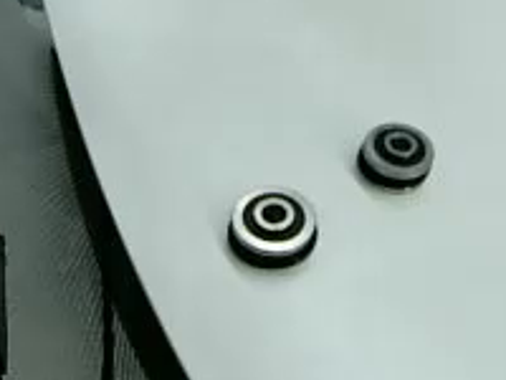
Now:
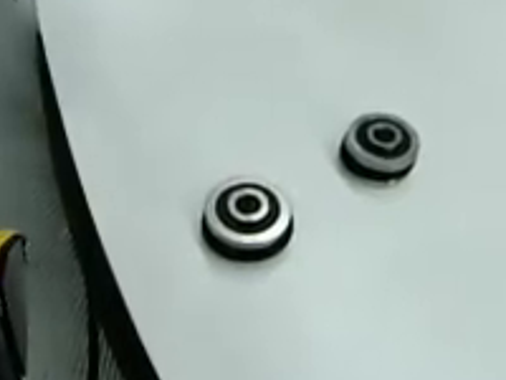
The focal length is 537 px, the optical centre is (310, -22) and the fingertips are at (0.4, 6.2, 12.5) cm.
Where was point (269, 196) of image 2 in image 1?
[294, 205]
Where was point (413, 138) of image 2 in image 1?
[428, 146]
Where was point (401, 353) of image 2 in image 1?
[426, 354]
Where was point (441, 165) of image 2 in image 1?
[455, 174]
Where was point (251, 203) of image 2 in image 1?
[277, 213]
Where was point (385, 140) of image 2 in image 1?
[401, 149]
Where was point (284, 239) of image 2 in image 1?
[309, 246]
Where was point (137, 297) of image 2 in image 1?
[167, 308]
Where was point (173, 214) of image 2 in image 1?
[199, 224]
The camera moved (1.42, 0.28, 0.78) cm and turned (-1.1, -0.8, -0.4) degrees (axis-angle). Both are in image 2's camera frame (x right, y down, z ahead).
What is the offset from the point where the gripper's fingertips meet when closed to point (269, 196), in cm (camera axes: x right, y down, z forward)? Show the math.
In image 1: (294, 205)
Lens distortion: large, but it mostly cancels out here
Without the rotation = (294, 205) rotated by (1.1, 0.8, 0.4) degrees = (300, 193)
Disparity in x = 300 - 269 = 31 px
Pixels from centre = 300 - 310 = -10 px
Depth = (focal length × move right - pixels from centre × move ahead) / disparity = (537 × 1.42 - (-10) × 0.78) / 31 = (762.54 - (-7.8)) / 31 = 770.34 / 31 = 24.8 cm
Right of the camera ≈ -2.0 cm
Down from the camera ≈ 10.7 cm
Offset = (right, down, depth) - fingertips = (-2.0, 10.7, 24.8) - (0.4, 6.2, 12.5) = (-2.4, 4.5, 12.3) cm
Is that point where the fingertips would close? no
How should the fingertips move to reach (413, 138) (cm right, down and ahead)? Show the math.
In image 1: (428, 146)
Lens distortion: too large to triangulate
Depth by eye ≈ 29.0 cm
Right of the camera ≈ 5.9 cm
Down from the camera ≈ 9.0 cm
Offset = (right, down, depth) - fingertips = (5.9, 9.0, 29.0) - (0.4, 6.2, 12.5) = (5.5, 2.8, 16.5) cm
Is that point where the fingertips would close? no
